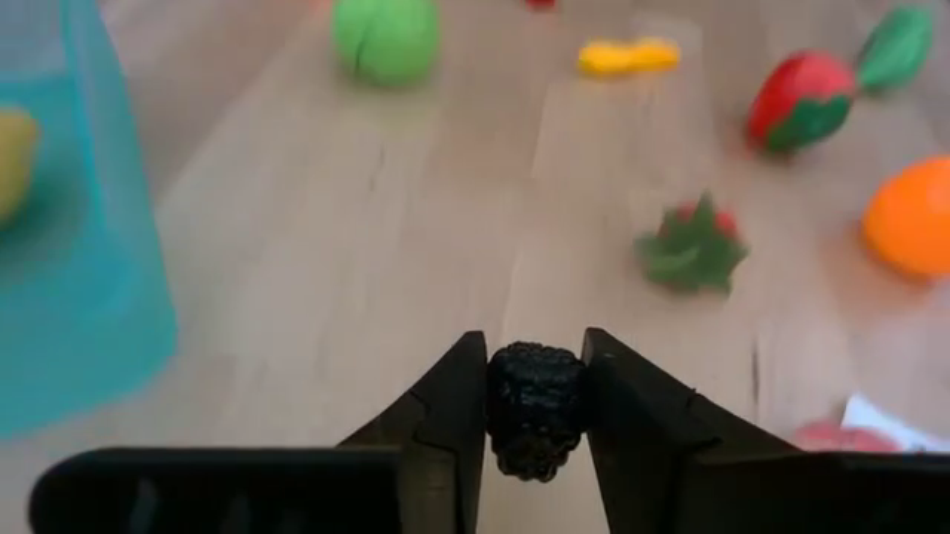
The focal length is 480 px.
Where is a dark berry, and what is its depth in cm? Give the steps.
Position in the image: (536, 411)
Edge pixels: (534, 479), (539, 343)
Apparent span = √((539 − 534)² + (479 − 343)²) = 136 px
Real span ≈ 2.5 cm
Depth = focal length × real span / apparent span = 480 × 2.5 / 136 = 8.8 cm
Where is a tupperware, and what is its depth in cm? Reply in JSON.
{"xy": [67, 282], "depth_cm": 15.5}
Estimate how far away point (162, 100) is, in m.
0.204
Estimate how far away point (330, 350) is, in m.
0.151
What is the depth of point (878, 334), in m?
0.190
